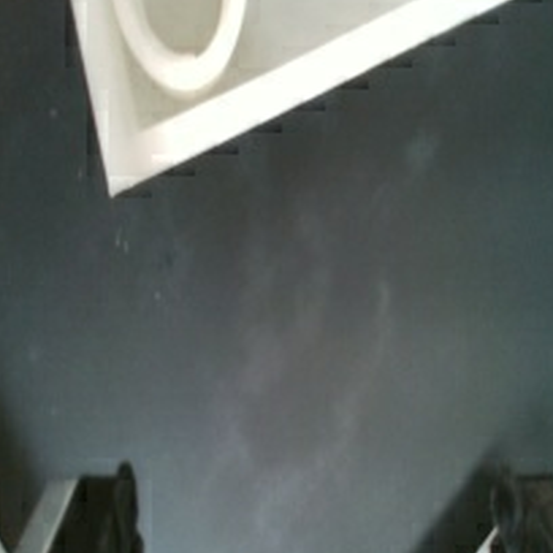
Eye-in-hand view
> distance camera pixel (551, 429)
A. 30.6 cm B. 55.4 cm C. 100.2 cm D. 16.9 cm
D
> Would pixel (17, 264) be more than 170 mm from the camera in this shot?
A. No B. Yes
A
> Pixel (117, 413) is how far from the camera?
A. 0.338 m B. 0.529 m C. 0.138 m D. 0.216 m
C
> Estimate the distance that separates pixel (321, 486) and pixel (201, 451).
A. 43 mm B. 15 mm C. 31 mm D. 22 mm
A
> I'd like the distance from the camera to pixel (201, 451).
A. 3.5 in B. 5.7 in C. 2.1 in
B
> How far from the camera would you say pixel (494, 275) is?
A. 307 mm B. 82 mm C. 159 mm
C
